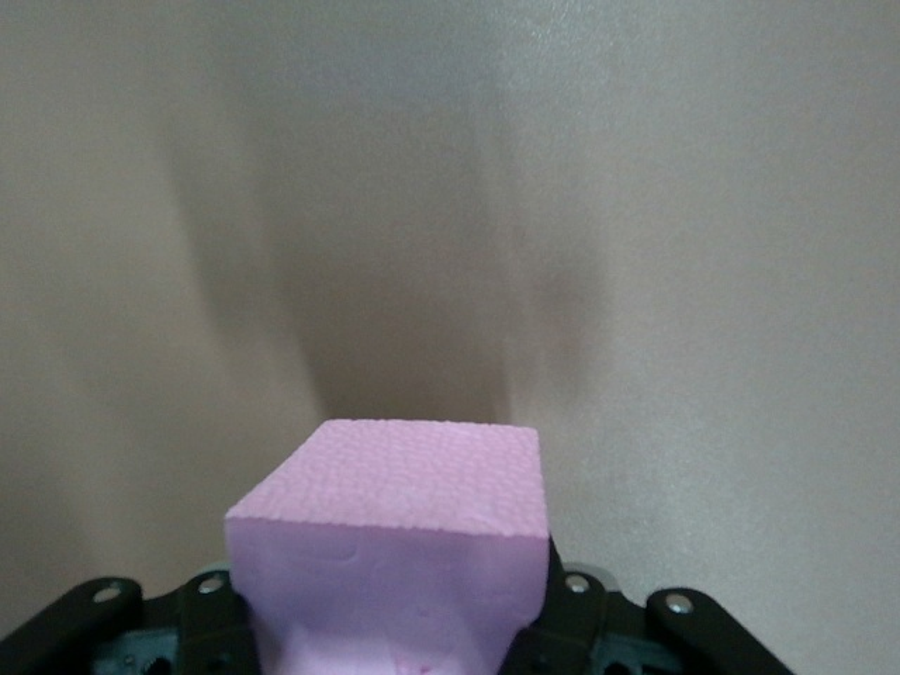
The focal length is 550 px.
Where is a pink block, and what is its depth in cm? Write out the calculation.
Pixel: (388, 551)
Opposite edges: (228, 547), (547, 547)
Apparent size = 547 - 228 = 319 px
Real size: about 5.9 cm
Depth = focal length * real size / apparent size = 550 * 5.9 / 319 = 10.2 cm
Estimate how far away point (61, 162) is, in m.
0.203
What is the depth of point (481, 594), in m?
0.098
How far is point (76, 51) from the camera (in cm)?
19.4
